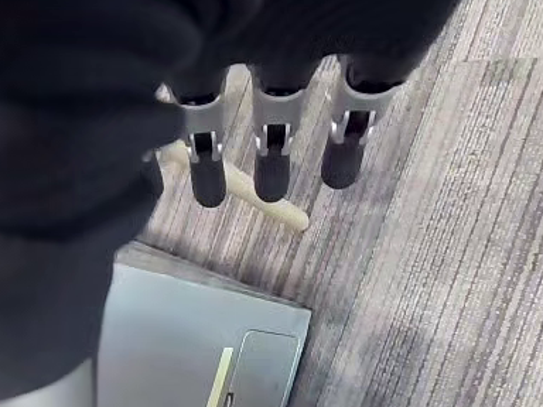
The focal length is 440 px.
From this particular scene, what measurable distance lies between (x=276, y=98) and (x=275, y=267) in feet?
1.46

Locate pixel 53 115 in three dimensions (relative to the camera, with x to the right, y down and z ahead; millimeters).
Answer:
(-24, -10, 48)

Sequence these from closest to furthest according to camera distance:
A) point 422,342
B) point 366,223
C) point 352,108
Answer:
point 352,108, point 422,342, point 366,223

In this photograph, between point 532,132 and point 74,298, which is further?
point 532,132

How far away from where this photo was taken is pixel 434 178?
1.664ft

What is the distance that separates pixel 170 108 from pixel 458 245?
0.45 metres

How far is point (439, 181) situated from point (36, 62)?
19.61 inches

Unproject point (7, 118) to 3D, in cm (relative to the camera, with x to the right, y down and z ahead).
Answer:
(-2.8, -0.9, 4.5)

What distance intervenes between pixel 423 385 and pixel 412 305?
77 mm

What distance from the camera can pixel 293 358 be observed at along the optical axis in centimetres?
47.0

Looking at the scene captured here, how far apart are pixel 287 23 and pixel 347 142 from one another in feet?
0.29

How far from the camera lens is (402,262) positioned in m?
0.49

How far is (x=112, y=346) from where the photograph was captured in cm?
29.3

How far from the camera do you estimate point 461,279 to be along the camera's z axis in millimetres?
456

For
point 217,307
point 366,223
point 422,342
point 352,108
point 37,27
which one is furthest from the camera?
point 366,223

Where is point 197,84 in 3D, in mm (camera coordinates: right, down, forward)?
(-21, -33, 127)

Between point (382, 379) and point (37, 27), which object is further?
point (382, 379)

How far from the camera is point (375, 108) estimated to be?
14.9 cm

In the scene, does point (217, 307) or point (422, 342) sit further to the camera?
point (422, 342)

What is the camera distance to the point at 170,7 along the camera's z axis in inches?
2.17

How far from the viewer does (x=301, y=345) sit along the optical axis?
479 mm

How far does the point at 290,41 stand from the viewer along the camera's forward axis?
8.3 cm

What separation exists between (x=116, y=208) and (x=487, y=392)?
441mm
